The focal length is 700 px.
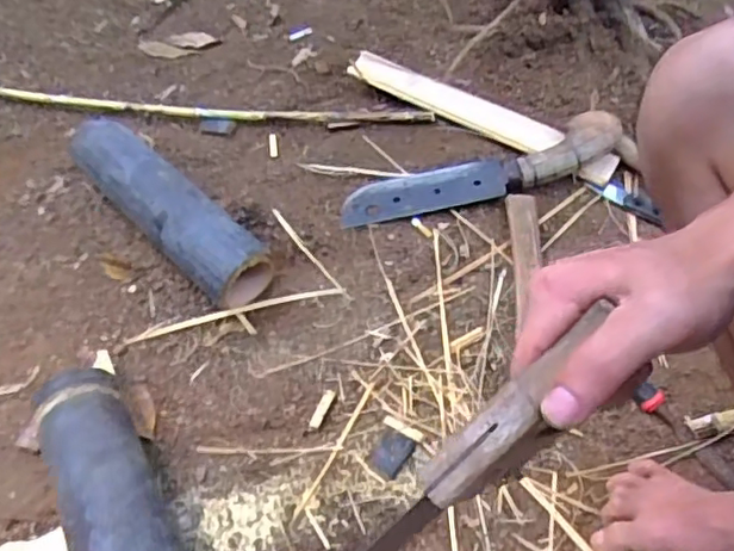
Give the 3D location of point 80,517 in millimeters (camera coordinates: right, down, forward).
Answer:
(-234, 198, 592)

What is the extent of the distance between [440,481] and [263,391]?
1.557 feet

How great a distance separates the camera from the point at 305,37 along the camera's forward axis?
1139 mm

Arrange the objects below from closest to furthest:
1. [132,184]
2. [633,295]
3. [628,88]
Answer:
[633,295], [132,184], [628,88]

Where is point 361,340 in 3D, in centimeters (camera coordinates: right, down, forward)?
(-0.6, 7.3, 78.5)

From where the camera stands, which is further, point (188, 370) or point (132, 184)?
point (132, 184)

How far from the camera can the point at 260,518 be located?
66.0 cm

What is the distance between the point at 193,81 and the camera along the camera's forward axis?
1.120 metres

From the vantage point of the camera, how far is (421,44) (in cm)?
109.5

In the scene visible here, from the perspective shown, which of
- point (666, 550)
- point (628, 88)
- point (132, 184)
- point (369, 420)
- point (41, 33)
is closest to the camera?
point (666, 550)

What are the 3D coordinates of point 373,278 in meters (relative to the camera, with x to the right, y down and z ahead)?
(0.008, 0.004, 0.835)

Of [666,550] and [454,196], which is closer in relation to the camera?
[666,550]

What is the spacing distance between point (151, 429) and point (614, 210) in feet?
1.979

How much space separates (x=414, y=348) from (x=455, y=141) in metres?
0.327

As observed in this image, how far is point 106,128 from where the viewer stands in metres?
0.903

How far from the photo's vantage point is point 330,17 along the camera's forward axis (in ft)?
3.892

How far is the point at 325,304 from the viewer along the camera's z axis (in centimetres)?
81.8

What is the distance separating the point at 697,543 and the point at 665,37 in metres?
0.802

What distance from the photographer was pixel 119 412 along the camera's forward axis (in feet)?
2.203

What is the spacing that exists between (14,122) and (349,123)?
0.491 metres

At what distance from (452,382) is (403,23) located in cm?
65.3

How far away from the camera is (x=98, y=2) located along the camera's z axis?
1.331m
